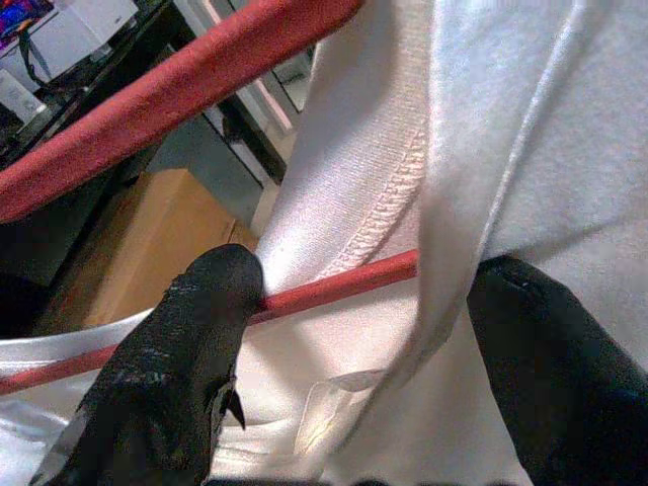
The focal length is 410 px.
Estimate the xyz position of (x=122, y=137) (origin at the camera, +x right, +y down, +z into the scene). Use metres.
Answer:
(-0.037, -0.019, 0.074)

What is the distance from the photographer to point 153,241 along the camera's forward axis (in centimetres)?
83.0

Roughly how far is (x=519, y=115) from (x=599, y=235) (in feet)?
0.12

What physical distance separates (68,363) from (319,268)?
76 millimetres

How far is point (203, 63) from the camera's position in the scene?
0.218ft

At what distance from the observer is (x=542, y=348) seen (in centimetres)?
6.9

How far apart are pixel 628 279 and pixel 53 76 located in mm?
1003

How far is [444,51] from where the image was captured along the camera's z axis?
62 millimetres

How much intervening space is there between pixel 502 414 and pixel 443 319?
0.074 feet

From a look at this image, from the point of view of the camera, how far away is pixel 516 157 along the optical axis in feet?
0.23

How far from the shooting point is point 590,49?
0.06 m

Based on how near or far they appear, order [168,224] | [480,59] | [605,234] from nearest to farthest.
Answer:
[480,59] < [605,234] < [168,224]

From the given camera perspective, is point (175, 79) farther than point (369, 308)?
No

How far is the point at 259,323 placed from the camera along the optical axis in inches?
4.43

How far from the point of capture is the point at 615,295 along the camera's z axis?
0.324 feet

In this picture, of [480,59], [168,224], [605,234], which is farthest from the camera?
[168,224]

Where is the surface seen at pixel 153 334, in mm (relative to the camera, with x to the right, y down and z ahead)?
(-27, 14, 63)

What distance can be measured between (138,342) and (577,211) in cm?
8.3

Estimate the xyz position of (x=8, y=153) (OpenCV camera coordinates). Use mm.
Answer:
(-482, -134, 620)

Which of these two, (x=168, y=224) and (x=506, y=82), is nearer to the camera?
(x=506, y=82)

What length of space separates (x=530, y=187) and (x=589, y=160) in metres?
0.01

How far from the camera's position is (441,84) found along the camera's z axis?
0.212ft
